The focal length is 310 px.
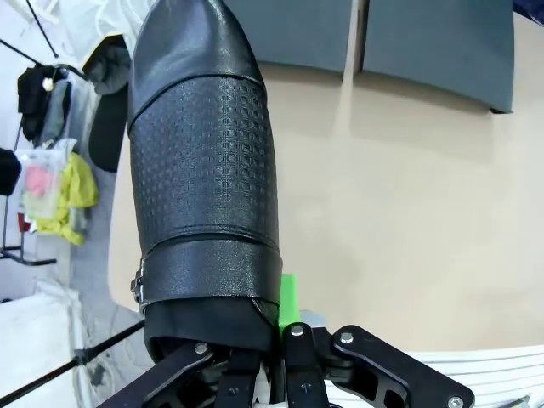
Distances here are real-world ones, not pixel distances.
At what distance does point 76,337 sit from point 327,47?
5.509ft

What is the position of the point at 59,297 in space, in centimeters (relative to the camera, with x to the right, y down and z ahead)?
(-113.6, 46.5, 130.3)

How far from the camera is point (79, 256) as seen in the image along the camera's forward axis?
137.2 centimetres

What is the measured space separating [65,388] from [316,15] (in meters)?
1.726

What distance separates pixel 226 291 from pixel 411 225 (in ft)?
1.085

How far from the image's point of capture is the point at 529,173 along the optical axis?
355 mm

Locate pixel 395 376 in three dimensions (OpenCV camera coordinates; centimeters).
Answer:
(3.7, 5.1, 7.9)

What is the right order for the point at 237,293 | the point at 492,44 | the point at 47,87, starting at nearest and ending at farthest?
the point at 237,293, the point at 492,44, the point at 47,87

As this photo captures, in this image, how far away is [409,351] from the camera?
1.205 ft

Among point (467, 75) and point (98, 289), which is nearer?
point (467, 75)

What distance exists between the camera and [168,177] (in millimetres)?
120

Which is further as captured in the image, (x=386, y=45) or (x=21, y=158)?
(x=21, y=158)

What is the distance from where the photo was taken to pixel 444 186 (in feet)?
1.210

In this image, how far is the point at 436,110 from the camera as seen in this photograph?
371mm

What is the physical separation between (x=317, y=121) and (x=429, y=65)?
16.1 cm

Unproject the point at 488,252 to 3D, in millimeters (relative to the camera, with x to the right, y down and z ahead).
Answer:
(302, 62, 360)

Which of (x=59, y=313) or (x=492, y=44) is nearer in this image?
(x=492, y=44)

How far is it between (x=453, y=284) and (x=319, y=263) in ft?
0.630

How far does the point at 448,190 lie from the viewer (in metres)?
0.368

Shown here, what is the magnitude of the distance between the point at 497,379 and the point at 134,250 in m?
0.605

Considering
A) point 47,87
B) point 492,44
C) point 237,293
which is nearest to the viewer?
point 237,293

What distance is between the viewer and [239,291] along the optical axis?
106 millimetres

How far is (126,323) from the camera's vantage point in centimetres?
134.3
